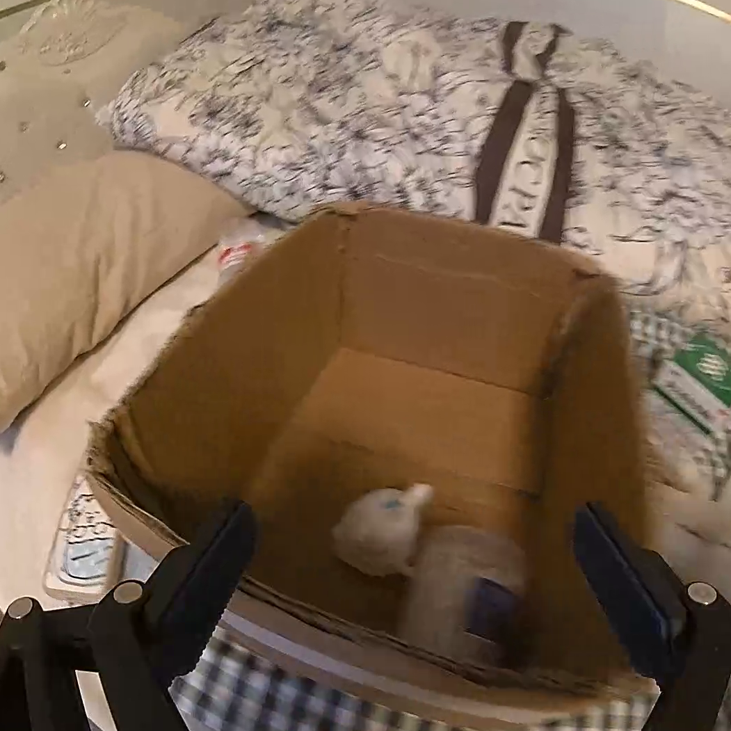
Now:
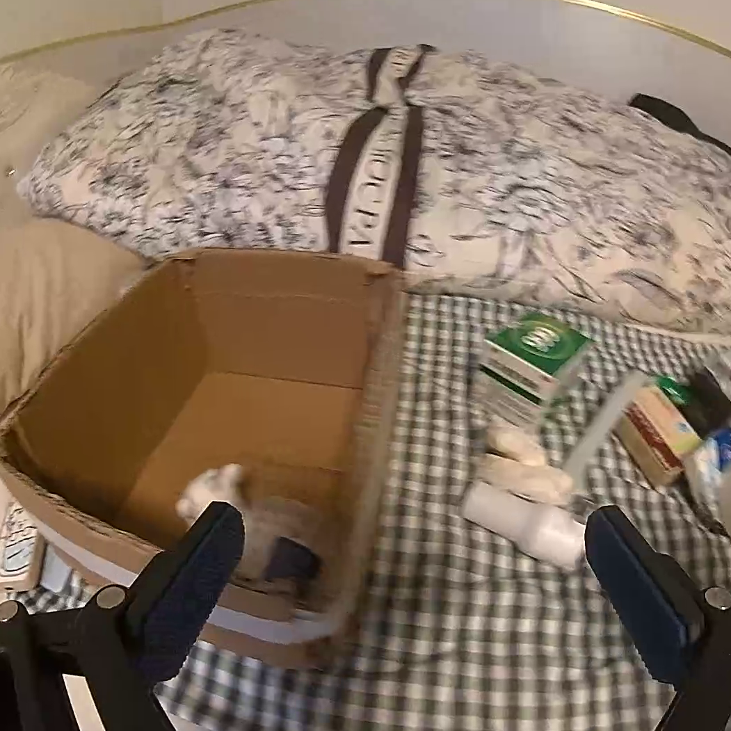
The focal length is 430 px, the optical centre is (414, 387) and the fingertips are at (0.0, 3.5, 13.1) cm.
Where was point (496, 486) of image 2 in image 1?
[673, 520]
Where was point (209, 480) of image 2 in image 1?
[390, 505]
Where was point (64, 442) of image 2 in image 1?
[182, 436]
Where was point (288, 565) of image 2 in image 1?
[490, 613]
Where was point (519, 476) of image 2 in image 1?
[688, 510]
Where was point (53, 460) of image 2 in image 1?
[166, 466]
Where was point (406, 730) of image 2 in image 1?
out of view
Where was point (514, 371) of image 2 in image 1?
[689, 398]
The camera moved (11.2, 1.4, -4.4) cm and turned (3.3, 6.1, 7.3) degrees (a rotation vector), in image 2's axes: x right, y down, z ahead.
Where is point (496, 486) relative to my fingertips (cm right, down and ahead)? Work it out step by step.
In image 1: (673, 520)
Lens distortion: too large to triangulate
Estimated depth ≈ 32.7 cm
Right of the camera ≈ 6.5 cm
Down from the camera ≈ 7.8 cm
Offset = (right, down, depth) − fingertips = (6.5, 7.8, 32.7) − (0.0, 3.5, 13.1) = (6.5, 4.3, 19.6) cm
If I closed now, would that point be between the fingertips? no
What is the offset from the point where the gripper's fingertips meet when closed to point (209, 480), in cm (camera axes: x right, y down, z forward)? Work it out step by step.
In image 1: (390, 505)
Lens distortion: too large to triangulate
Estimated depth ≈ 26.7 cm
Right of the camera ≈ -14.1 cm
Down from the camera ≈ 6.4 cm
Offset = (right, down, depth) − fingertips = (-14.1, 6.4, 26.7) − (0.0, 3.5, 13.1) = (-14.1, 2.9, 13.6) cm
If I closed now, would that point be between the fingertips? no
